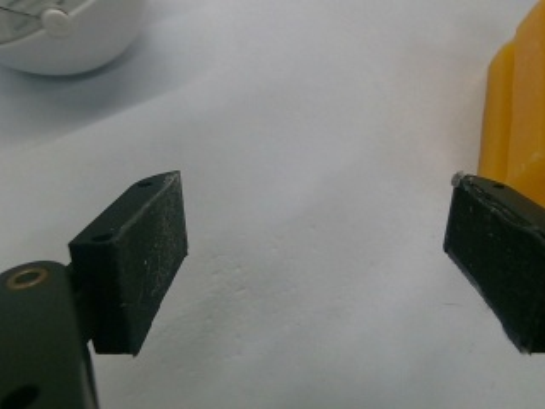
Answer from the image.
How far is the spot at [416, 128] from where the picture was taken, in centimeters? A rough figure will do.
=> 19 cm
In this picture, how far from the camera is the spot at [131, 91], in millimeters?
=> 188 mm
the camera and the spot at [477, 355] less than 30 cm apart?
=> yes
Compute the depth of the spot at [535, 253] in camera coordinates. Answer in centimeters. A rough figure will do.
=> 7 cm
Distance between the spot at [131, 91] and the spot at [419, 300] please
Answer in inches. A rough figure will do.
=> 7 in
